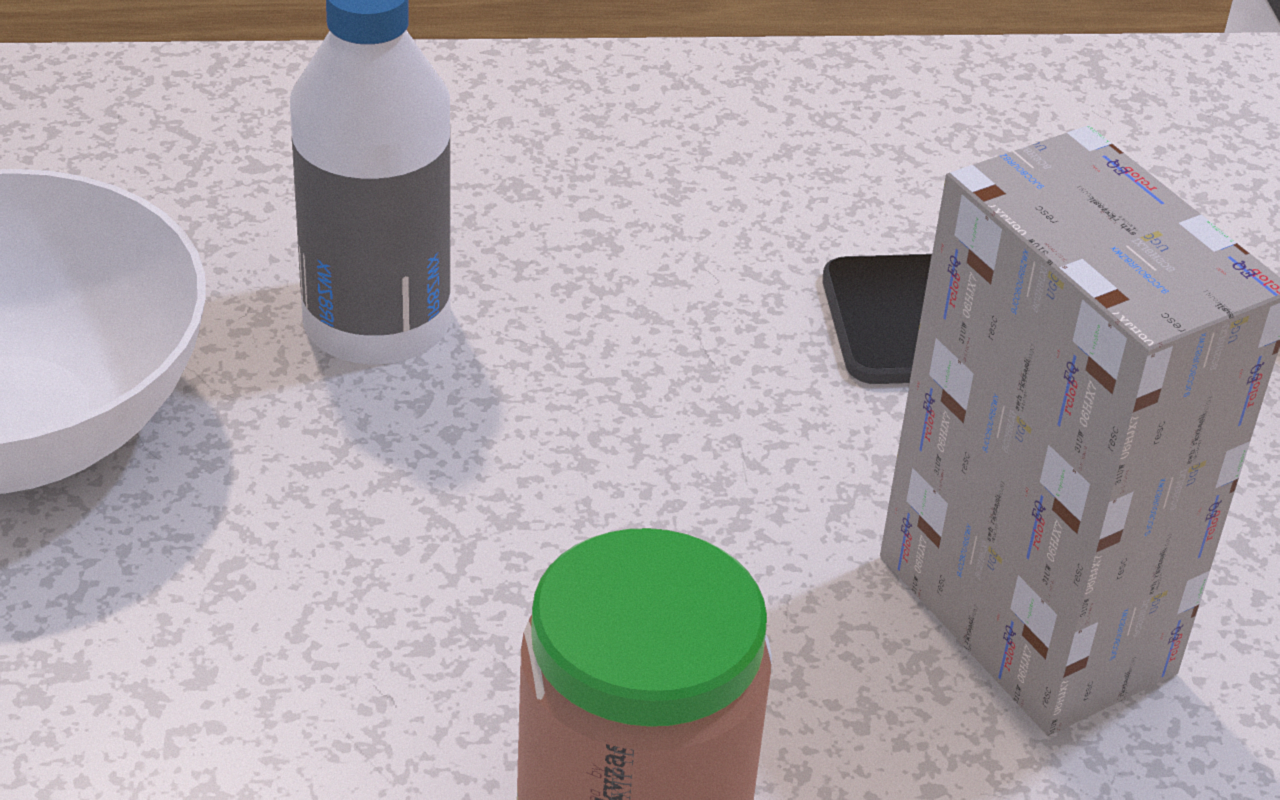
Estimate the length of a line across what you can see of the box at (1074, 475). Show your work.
Actual span ≈ 19.6 cm
Edges: (1032, 719), (1130, 158)
Apparent span = √((1130 − 1032)² + (719 − 158)²) = 569 px
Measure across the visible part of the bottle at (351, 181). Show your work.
Actual span ≈ 5.9 cm
Edges: (294, 182), (449, 181)
Apparent span = √((449 − 294)² + (182 − 181)²) = 155 px
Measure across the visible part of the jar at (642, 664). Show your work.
Actual span ≈ 7.3 cm
Edges: (520, 664), (770, 664)
Apparent span = 770 − 520 = 250 px
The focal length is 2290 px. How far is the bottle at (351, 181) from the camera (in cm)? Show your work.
Distance = focal length × actual span / apparent span = 2290 × 5.9 / 155 = 87.2 cm
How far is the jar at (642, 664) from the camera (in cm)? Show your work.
Distance = focal length × actual span / apparent span = 2290 × 7.3 / 250 = 66.9 cm
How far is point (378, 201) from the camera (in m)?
0.862
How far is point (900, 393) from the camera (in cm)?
91.9
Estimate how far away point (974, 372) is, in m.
0.755
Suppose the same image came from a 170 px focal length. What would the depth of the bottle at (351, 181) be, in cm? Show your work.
Distance = focal length × actual span / apparent span = 170 × 5.9 / 155 = 6.5 cm
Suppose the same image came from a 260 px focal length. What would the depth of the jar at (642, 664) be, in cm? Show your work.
Distance = focal length × actual span / apparent span = 260 × 7.3 / 250 = 7.6 cm
